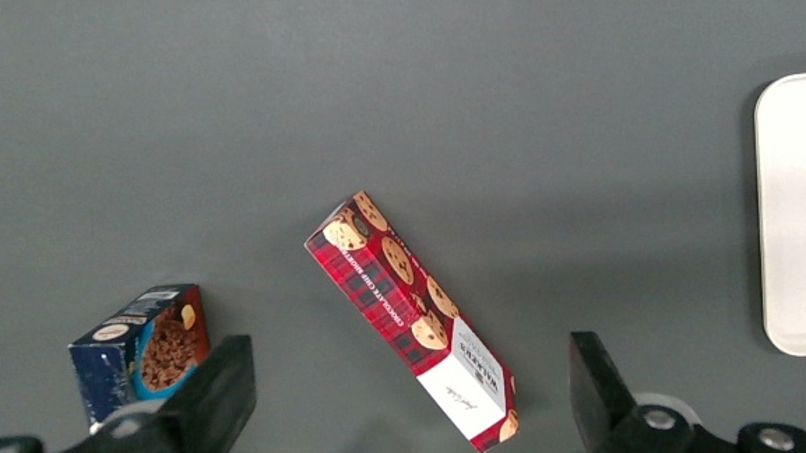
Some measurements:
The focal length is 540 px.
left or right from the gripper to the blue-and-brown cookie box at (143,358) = Left
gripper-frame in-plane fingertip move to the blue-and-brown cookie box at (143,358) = Left 9.2 inches and down 6.0 inches
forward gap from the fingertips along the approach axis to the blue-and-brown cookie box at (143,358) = 10.0 inches
